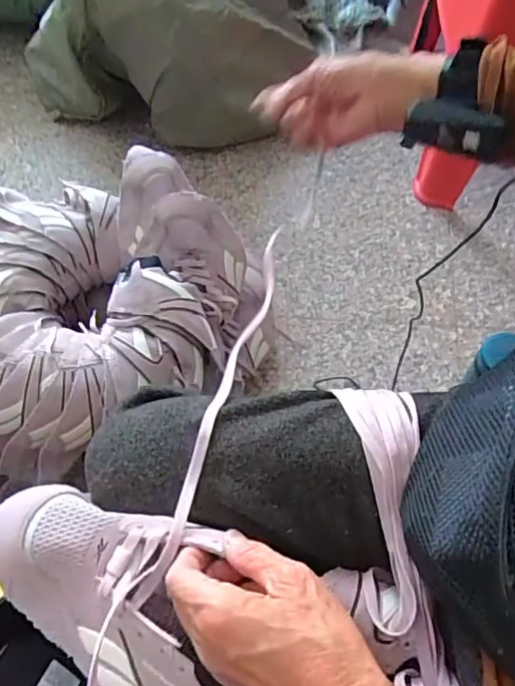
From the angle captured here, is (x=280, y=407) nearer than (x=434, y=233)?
Yes

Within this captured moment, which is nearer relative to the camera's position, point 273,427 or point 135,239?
point 273,427

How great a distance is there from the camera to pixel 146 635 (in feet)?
1.05

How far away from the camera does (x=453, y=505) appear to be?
0.35m

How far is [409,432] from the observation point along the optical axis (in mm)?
418

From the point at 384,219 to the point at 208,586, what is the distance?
86.9cm

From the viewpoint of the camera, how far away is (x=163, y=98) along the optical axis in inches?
40.08

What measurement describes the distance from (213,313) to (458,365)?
427mm

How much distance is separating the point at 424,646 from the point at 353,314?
2.145 feet

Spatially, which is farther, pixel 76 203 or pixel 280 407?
pixel 76 203

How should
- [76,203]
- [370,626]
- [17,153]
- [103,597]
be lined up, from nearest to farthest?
1. [103,597]
2. [370,626]
3. [76,203]
4. [17,153]

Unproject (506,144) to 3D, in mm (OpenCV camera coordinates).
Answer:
(188, -149, 427)

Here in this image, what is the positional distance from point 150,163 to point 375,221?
455 millimetres

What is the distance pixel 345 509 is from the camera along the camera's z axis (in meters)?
0.41

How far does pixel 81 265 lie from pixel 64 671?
53.5 cm

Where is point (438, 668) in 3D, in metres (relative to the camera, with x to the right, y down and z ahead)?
(0.119, 0.214, 0.361)

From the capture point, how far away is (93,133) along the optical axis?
3.818 feet

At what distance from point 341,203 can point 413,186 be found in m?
0.13

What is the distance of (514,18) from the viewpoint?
757mm

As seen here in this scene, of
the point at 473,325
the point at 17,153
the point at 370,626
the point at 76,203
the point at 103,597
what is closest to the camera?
the point at 103,597

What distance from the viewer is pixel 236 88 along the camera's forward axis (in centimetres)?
106.0

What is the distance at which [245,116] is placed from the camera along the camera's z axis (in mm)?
1099

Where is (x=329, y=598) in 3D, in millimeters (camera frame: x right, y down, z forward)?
(38, 135, 292)
